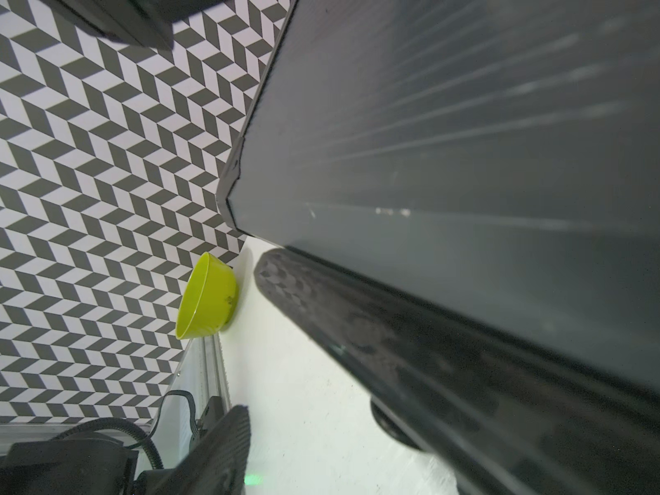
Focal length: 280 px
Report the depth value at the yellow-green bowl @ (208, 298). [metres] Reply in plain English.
Maybe 0.337 m.
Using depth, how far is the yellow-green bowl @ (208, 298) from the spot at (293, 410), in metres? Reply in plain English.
Around 0.184 m.
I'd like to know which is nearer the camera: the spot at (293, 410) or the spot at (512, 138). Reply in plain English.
The spot at (512, 138) is the nearer one.
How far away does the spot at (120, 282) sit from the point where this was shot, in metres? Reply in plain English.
0.433 m or so.
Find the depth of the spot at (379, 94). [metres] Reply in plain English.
It's roughly 0.062 m from the lens.
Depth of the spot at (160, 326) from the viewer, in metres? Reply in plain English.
Estimated at 0.488 m.
